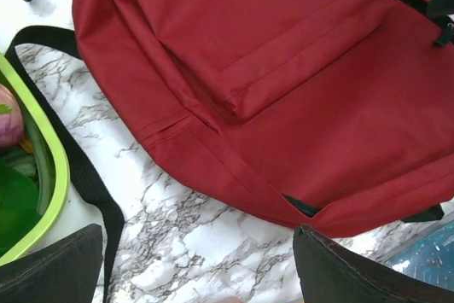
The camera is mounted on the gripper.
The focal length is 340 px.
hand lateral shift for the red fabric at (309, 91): right: 0.108 m
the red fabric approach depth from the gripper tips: 0.221 m
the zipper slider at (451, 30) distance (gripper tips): 0.380 m
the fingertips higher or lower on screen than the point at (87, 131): lower
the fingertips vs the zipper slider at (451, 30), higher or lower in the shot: lower
